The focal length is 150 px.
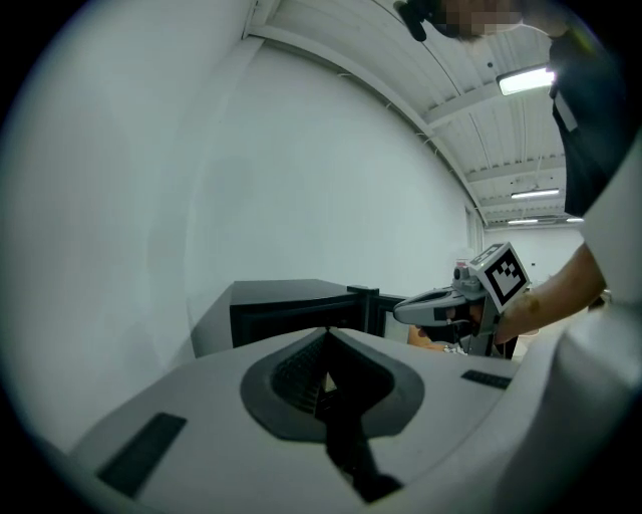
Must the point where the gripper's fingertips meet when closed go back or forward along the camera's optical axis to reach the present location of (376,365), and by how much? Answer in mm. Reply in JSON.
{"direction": "back", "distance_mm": 54}

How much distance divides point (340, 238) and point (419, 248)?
932mm

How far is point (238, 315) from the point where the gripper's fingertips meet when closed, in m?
0.241

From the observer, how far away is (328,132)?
78.4 centimetres

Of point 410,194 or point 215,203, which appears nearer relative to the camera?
point 215,203

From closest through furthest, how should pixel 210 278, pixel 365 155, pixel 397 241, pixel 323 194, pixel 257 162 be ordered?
pixel 210 278, pixel 257 162, pixel 323 194, pixel 365 155, pixel 397 241

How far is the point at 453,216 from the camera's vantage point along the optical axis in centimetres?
193.0

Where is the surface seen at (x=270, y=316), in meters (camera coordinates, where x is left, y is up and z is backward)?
(0.113, -0.130, -0.295)

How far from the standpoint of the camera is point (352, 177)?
86.9cm

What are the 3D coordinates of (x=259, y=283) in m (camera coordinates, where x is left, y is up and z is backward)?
(0.237, -0.105, -0.522)

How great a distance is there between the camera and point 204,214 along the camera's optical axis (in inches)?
19.03

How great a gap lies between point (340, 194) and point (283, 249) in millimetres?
452

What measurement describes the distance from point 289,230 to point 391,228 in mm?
766

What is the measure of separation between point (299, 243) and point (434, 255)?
5.130ft

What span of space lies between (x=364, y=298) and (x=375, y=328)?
3.69 inches

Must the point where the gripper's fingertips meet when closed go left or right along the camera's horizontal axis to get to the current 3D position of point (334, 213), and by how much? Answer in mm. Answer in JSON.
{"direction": "right", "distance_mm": 48}

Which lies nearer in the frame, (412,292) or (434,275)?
(412,292)

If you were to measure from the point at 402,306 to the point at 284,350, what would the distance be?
0.690 ft

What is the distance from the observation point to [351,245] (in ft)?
2.821

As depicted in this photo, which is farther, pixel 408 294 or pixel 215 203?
pixel 408 294

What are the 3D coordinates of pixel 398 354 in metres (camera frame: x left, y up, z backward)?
(-0.036, -0.048, -0.061)

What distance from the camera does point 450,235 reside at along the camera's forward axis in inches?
71.11

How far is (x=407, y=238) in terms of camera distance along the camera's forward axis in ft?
3.838

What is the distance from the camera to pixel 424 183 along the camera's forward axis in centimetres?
140.5

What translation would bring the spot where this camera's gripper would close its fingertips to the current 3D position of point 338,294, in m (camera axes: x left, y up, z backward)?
(-0.031, -0.053, -0.288)

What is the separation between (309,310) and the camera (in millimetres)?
343

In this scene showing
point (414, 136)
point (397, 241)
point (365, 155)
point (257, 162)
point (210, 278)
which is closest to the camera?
point (210, 278)
